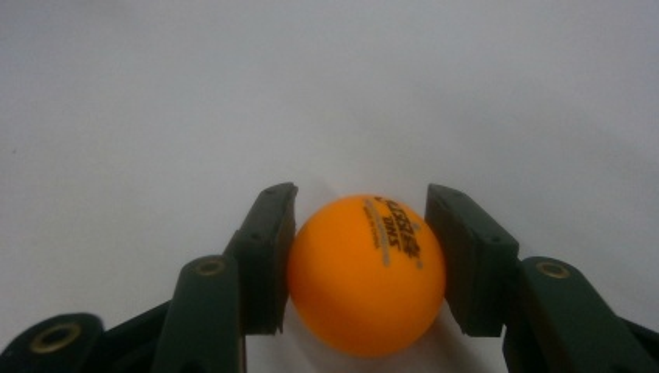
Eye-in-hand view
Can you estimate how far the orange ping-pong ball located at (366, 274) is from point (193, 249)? 78 millimeters
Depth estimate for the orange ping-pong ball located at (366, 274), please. 60 millimeters
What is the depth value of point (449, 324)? 100 millimeters
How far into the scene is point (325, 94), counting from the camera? 142 millimeters
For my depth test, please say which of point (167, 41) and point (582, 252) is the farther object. Point (167, 41)
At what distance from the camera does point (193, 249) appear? 117 millimeters
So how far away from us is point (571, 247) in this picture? 108 millimeters
